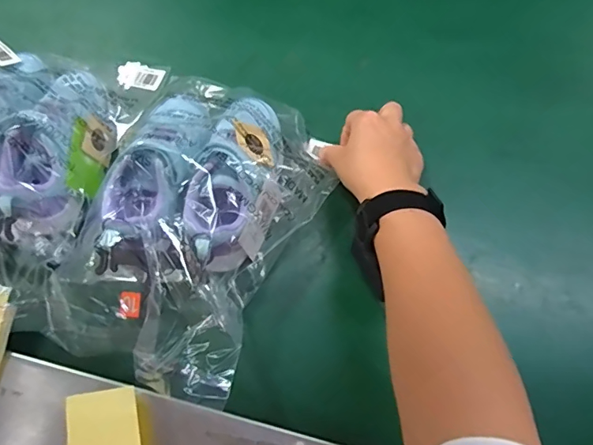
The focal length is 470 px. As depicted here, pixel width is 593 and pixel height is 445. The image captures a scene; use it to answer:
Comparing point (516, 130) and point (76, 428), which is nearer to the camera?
point (76, 428)

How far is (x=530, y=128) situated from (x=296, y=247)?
29.9 cm

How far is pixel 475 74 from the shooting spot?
1.856 ft

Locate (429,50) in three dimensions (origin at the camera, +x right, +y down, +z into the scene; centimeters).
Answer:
(15.7, -20.3, 57.6)

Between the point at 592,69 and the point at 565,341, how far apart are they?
327 mm

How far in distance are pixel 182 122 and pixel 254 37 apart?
189 millimetres

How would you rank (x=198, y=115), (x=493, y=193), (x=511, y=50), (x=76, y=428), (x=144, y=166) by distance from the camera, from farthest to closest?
(x=511, y=50), (x=493, y=193), (x=198, y=115), (x=144, y=166), (x=76, y=428)

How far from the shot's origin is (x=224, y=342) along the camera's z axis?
1.174 ft

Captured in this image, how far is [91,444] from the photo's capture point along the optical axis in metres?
0.34

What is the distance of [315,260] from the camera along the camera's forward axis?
1.546 feet

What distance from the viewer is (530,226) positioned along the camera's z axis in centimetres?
50.9

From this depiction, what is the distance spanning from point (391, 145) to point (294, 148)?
0.365 feet

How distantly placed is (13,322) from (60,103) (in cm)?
21.8

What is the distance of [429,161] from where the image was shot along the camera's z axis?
1.751ft

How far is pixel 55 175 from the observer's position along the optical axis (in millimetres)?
432

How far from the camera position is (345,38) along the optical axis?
583 millimetres

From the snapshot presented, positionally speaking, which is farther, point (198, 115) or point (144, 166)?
point (198, 115)

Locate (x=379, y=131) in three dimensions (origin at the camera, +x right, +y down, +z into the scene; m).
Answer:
(0.076, -0.085, 0.450)

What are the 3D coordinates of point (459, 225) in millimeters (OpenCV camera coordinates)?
(167, 3, 502)

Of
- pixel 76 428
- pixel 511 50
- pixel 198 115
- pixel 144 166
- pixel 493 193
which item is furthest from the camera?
pixel 511 50

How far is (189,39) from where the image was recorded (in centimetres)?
58.9

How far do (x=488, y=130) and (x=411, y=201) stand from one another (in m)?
0.23
